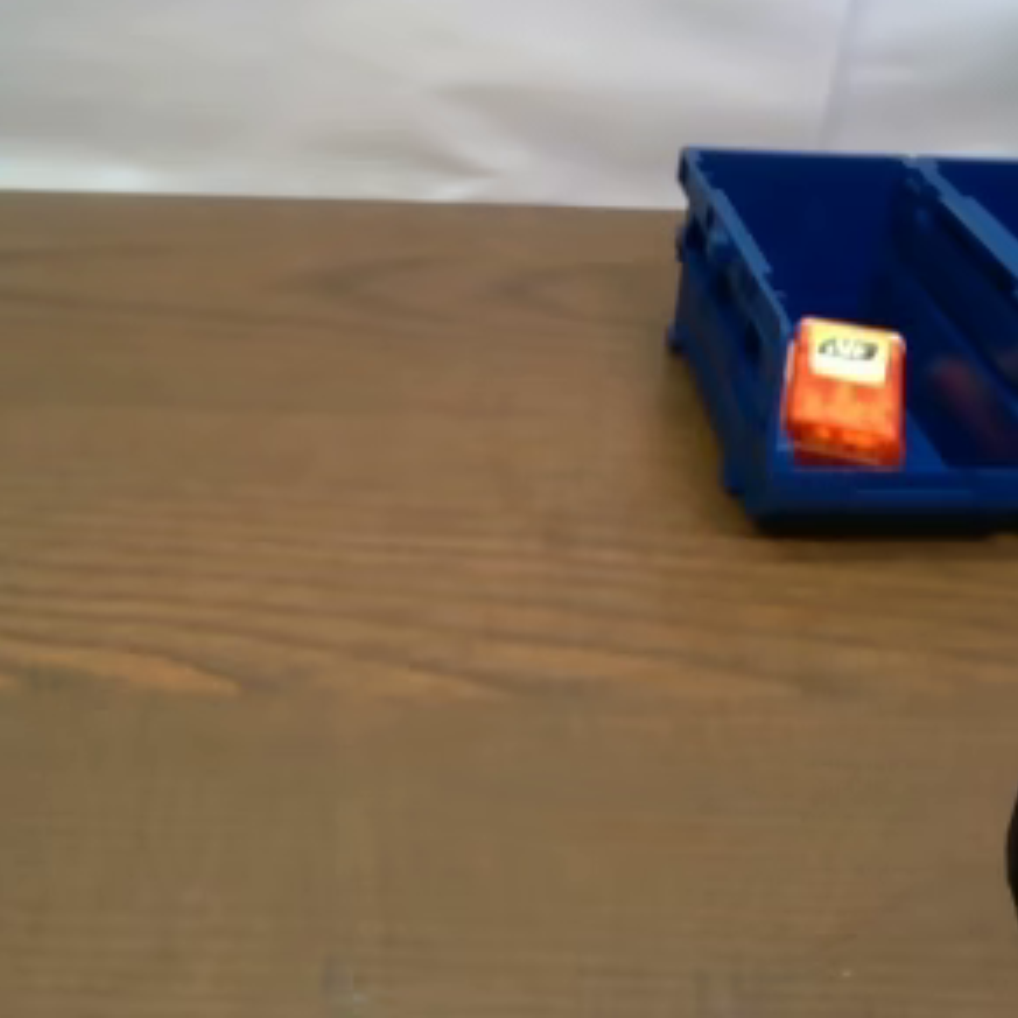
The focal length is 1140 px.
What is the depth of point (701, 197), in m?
0.431
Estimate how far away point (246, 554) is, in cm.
37.3
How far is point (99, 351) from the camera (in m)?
0.476
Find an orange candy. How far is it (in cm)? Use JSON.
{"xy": [841, 372], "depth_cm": 39.1}
